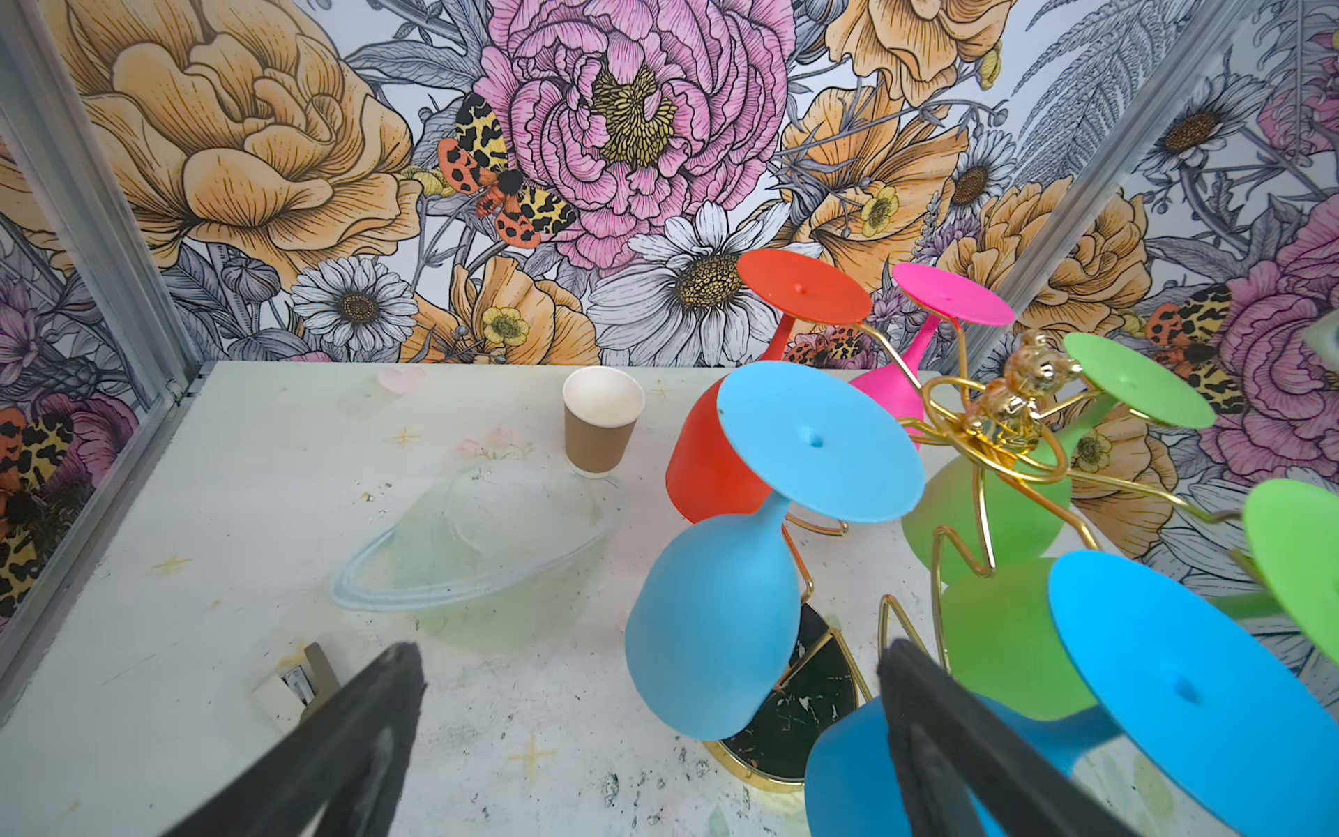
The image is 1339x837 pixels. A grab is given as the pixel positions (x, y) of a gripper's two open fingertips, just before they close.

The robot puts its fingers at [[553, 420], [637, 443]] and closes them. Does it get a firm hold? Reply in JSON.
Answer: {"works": true}

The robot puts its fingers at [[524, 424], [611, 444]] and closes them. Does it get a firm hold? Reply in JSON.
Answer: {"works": false, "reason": "finger_hits_object"}

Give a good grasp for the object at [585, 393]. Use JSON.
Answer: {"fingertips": [[559, 411], [641, 426]]}

